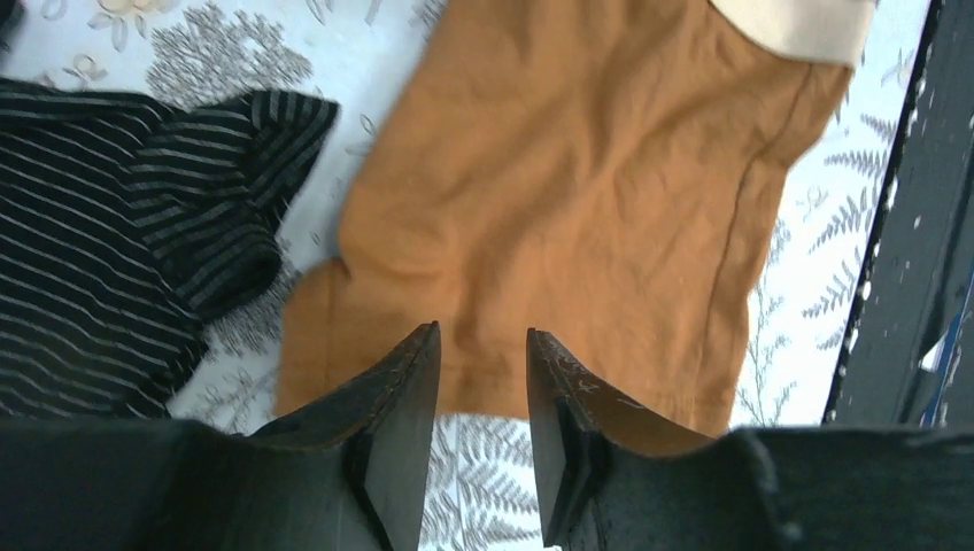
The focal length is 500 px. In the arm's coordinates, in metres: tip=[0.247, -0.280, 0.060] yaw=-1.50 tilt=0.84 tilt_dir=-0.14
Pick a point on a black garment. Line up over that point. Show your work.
Black garment: pixel (147, 188)
Going straight down, the gripper lands at: (461, 325)
Error right in the picture ≈ -0.097 m
Error up in the picture ≈ 0.046 m
Picture right, in the arm's axes = (cos(yaw), sin(yaw)) = (cos(-1.50), sin(-1.50)) = (0.071, -0.997)
Picture up, in the arm's axes = (-sin(yaw), cos(yaw)) = (0.997, 0.071)
Move = error right × picture right + error up × picture up = -0.097 × (0.071, -0.997) + 0.046 × (0.997, 0.071) = (0.039, 0.100) m
Target = tip + move = (0.247, -0.280) + (0.039, 0.100) = (0.286, -0.180) m
Length of the move = √(0.039² + 0.100²) = 0.107 m
Already lined up (within 0.02 m)? 0.107 ≥ 0.02, so no
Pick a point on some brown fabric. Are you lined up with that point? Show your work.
Brown fabric: pixel (600, 129)
Going straight down, the gripper lands at: (461, 325)
Error right in the picture ≈ 0.050 m
Error up in the picture ≈ 0.073 m
Picture right, in the arm's axes = (cos(yaw), sin(yaw)) = (cos(-1.50), sin(-1.50)) = (0.071, -0.997)
Picture up, in the arm's axes = (-sin(yaw), cos(yaw)) = (0.997, 0.071)
Move = error right × picture right + error up × picture up = 0.050 × (0.071, -0.997) + 0.073 × (0.997, 0.071) = (0.076, -0.045) m
Target = tip + move = (0.247, -0.280) + (0.076, -0.045) = (0.323, -0.325) m
Length of the move = √(0.076² + (-0.045)²) = 0.088 m
Lined up (within 0.02 m)? 0.088 ≥ 0.02, so no
